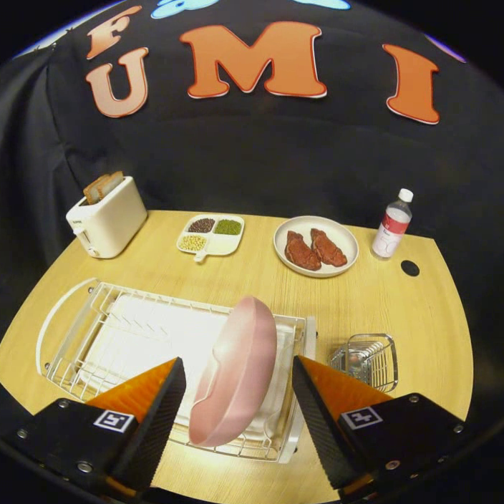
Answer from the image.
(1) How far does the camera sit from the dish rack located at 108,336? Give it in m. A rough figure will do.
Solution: I'd say 0.38 metres.
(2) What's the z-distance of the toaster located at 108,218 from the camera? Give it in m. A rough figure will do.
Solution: It's roughly 0.47 metres from the lens.
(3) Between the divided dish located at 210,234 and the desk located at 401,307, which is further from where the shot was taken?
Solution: I think the divided dish.
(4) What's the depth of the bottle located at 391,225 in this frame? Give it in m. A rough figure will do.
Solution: The depth is 0.39 metres.
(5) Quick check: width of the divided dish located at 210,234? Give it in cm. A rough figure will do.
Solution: My estimate is 15 centimetres.
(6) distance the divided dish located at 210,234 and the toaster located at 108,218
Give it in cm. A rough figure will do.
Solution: Around 25 centimetres, point to point.
